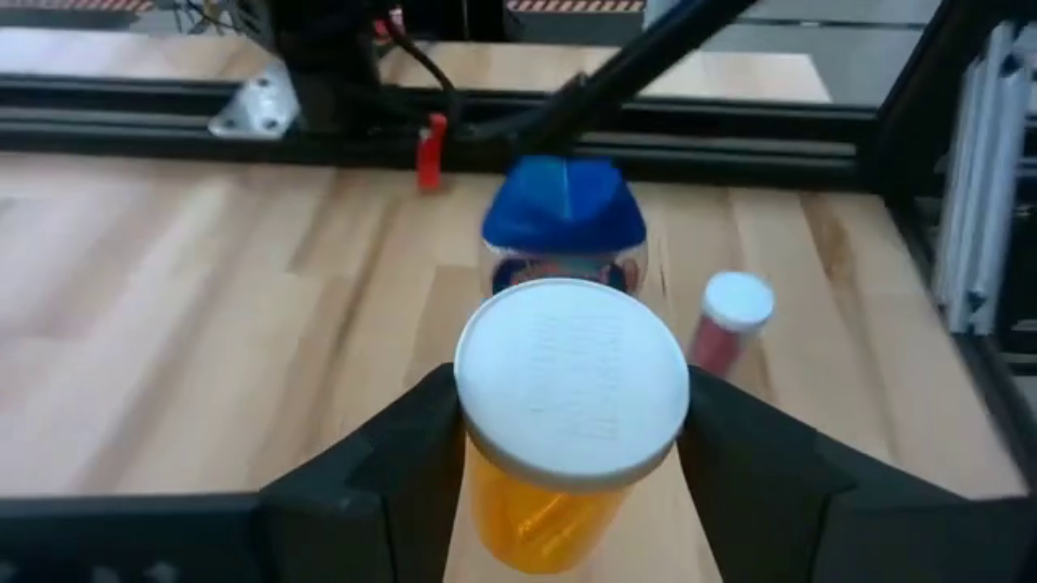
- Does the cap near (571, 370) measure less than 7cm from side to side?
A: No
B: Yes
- B: Yes
